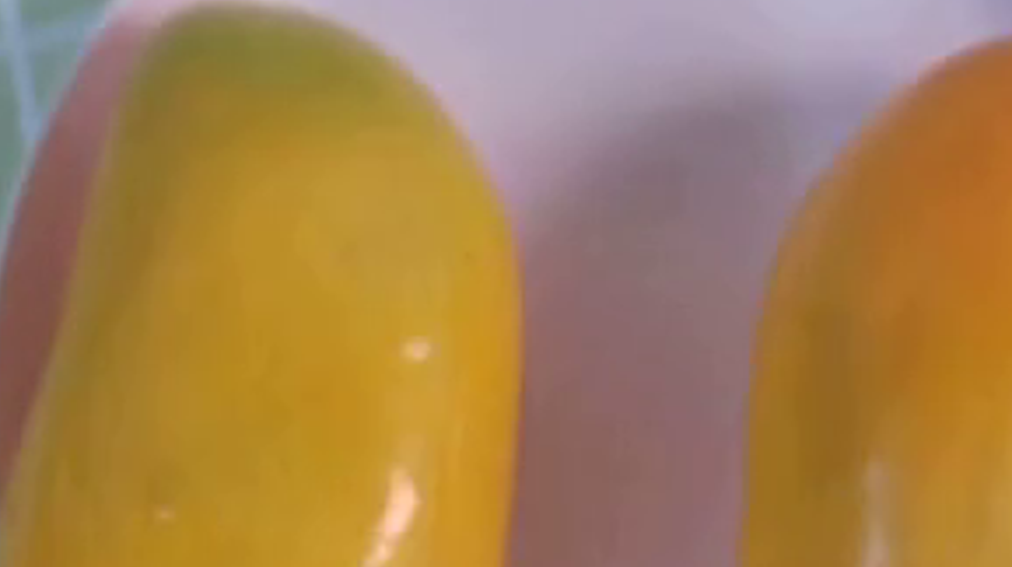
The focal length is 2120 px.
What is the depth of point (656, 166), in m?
0.319
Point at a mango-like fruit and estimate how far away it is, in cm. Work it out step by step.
Location: (253, 519)
Edge pixels: (29, 427), (510, 499)
Apparent size = √((510 - 29)² + (499 - 427)²) = 486 px
Physical size ≈ 6.0 cm
Depth = focal length × physical size / apparent size = 2120 × 6.0 / 486 = 26.2 cm
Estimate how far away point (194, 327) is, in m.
0.257
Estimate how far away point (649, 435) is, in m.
0.311
